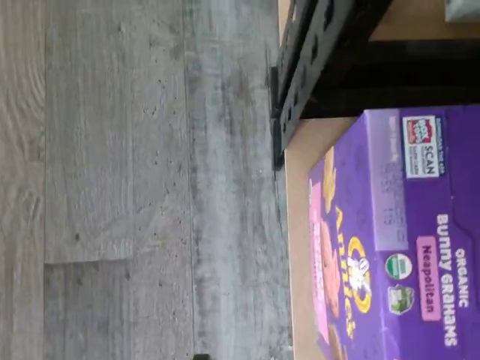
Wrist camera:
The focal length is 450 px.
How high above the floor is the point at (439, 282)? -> It's 27.7 cm up.
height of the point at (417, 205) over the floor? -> Its height is 27.7 cm.
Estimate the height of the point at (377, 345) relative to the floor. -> It's 26.3 cm up.
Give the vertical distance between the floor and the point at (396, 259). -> It's 27.5 cm up.
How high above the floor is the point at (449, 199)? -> It's 27.8 cm up.
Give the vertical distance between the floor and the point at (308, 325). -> It's 7.0 cm up.
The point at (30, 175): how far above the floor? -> Its height is 0.0 cm.
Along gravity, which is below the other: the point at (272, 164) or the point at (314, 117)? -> The point at (272, 164) is lower.
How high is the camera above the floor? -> The camera is at 45.2 cm.
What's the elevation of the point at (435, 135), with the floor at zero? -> It's 27.8 cm up.
